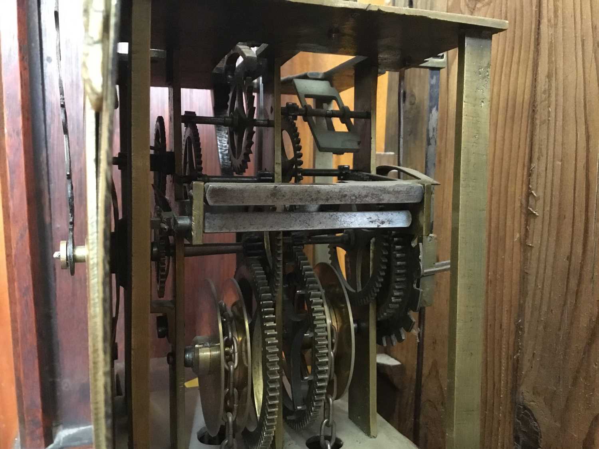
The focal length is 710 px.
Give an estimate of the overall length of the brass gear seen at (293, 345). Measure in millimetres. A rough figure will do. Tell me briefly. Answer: Maybe 67 millimetres.
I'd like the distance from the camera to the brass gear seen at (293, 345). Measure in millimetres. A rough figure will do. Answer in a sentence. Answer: I'd say 273 millimetres.
